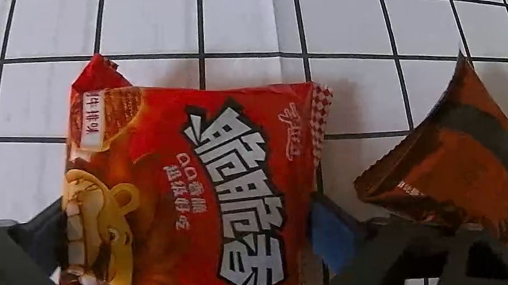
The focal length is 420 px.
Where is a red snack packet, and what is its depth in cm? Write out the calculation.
Location: (189, 188)
Opposite edges: (65, 176), (308, 207)
Apparent size = sqrt((308 - 65)**2 + (207 - 176)**2) = 245 px
True size ~ 7.8 cm
Depth = focal length * true size / apparent size = 420 * 7.8 / 245 = 13.4 cm
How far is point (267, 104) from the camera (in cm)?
13.8
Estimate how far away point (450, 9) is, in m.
0.195
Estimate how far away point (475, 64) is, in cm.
18.3
